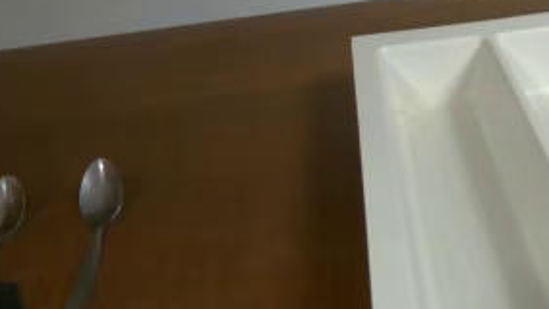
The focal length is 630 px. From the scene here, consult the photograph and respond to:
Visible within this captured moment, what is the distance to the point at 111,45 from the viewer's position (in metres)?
0.634

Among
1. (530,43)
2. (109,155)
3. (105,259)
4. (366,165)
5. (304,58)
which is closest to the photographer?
(366,165)

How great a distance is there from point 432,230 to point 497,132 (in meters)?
0.085

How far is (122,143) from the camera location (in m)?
0.476

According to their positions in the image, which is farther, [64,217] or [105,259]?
[64,217]

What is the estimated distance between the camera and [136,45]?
623mm

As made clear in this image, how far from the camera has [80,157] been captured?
47.2cm

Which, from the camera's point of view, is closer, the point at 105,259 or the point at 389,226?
the point at 389,226

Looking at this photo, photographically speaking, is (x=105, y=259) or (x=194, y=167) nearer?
(x=105, y=259)

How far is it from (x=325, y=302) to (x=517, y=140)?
0.471ft

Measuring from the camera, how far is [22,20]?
0.652 meters

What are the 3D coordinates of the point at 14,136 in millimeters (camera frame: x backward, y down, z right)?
(-516, -16, -204)

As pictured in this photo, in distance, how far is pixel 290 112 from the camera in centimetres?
46.8

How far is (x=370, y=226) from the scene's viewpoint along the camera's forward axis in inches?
10.83

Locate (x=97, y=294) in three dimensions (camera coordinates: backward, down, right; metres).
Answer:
(-0.354, 0.074, -0.093)

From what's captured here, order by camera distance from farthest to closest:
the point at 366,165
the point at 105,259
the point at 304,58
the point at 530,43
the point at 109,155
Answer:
the point at 304,58
the point at 109,155
the point at 530,43
the point at 105,259
the point at 366,165

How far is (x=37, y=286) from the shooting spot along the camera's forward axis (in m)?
0.367

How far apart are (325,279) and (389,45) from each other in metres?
0.173

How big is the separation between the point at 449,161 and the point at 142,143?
222mm

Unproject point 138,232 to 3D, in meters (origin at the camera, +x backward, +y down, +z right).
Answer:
(-0.389, 0.046, -0.080)

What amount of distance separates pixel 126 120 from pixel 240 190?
145 mm

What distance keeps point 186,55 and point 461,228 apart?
1.081 ft

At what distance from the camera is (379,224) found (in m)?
0.276
